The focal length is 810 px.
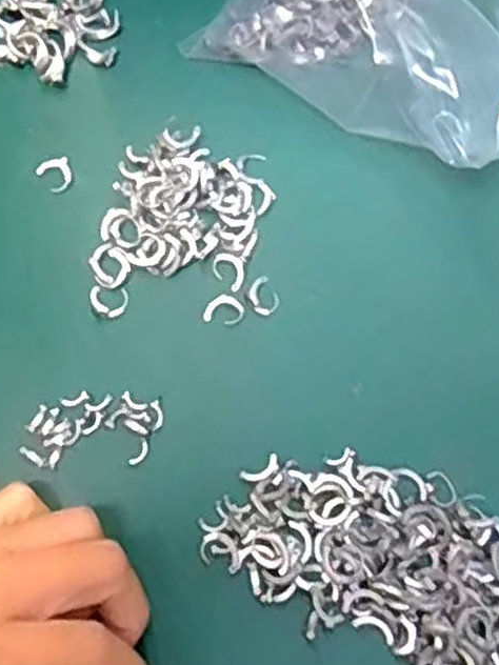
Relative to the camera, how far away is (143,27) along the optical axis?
328 mm

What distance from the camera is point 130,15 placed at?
1.077ft

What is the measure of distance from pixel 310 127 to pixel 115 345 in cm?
11.4

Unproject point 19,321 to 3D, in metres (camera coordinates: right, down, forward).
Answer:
(-0.086, -0.004, 0.303)

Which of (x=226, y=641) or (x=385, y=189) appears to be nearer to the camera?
(x=226, y=641)

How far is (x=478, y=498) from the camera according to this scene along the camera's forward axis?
0.289m

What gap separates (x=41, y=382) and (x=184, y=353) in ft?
0.174

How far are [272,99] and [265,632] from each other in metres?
0.196

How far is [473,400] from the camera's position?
0.982ft

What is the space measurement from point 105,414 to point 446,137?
15.5 cm

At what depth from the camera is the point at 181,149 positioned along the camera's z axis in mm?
311

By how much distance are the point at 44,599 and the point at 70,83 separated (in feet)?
0.646

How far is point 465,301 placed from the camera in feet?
1.007

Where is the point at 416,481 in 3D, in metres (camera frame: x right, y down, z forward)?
(0.057, 0.050, 0.289)

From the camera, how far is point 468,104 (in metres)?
0.271

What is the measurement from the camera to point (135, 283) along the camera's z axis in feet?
0.998

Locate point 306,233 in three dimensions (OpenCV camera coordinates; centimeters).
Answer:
(2.2, -3.8, 31.0)

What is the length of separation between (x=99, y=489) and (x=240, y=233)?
0.106 metres

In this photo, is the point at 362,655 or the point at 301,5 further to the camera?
the point at 301,5

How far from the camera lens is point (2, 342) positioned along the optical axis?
301 mm
